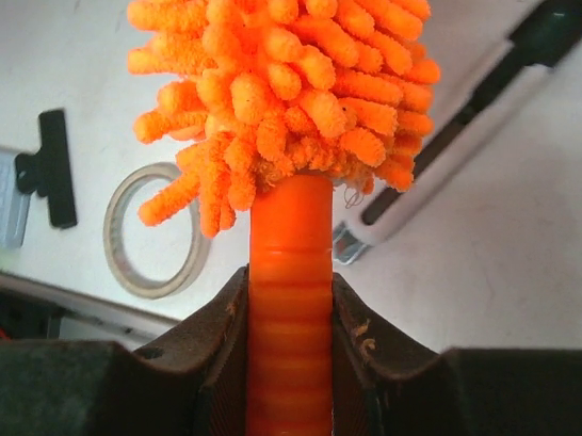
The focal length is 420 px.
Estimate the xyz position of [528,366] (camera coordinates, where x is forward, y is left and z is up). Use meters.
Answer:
(0.033, -0.019, -0.012)

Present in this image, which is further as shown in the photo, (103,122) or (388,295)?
(103,122)

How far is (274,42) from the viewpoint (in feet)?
0.349

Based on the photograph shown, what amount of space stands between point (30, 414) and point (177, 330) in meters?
0.060

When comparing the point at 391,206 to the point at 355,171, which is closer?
the point at 355,171

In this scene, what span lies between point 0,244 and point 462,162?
0.373 m

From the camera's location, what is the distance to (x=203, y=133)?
0.124 meters

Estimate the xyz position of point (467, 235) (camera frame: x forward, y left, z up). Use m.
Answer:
(0.213, -0.090, -0.009)

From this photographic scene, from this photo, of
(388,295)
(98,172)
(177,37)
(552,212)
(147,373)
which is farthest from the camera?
(98,172)

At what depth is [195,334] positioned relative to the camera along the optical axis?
8.7cm

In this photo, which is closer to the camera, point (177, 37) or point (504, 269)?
point (177, 37)

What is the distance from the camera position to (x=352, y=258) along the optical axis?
0.765 ft

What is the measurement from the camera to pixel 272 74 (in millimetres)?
108

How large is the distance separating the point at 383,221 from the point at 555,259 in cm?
8.3

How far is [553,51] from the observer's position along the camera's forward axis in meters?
0.193

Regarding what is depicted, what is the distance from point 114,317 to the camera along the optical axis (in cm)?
32.0

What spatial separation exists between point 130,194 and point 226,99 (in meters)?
0.230

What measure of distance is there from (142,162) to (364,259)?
183 mm

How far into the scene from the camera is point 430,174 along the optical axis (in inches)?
8.42

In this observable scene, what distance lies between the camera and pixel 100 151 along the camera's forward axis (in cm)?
33.6

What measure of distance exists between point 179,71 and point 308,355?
3.33 inches

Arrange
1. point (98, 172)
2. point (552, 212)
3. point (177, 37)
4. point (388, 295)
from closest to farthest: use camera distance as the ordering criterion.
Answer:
point (177, 37) < point (552, 212) < point (388, 295) < point (98, 172)

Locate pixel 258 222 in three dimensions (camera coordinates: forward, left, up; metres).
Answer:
(0.121, 0.009, -0.001)
